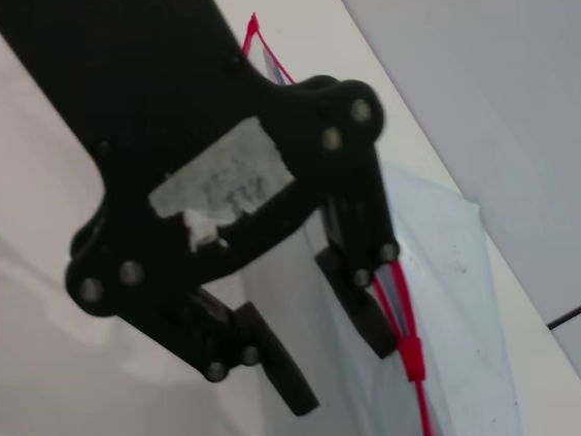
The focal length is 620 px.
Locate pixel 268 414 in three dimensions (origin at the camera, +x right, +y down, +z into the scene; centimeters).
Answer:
(-1.0, 8.7, 27.7)

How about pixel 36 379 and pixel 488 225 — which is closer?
pixel 36 379

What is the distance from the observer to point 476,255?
404mm

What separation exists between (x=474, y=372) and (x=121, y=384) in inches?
7.54

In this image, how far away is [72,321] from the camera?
0.261 metres

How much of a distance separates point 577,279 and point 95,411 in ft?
0.945

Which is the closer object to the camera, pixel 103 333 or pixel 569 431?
pixel 103 333

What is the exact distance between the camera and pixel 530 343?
38.3 centimetres

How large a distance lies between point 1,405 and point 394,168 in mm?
276

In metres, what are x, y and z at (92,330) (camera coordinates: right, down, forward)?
(-0.083, 0.047, 0.263)

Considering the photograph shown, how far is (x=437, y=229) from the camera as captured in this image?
15.80 inches

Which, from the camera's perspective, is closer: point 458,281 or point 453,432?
point 453,432

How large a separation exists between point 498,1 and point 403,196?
13.6 centimetres

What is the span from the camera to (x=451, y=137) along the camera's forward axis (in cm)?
44.0

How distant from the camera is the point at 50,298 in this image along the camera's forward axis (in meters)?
0.262

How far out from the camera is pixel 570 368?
1.272 feet

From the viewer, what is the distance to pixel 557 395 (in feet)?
1.210
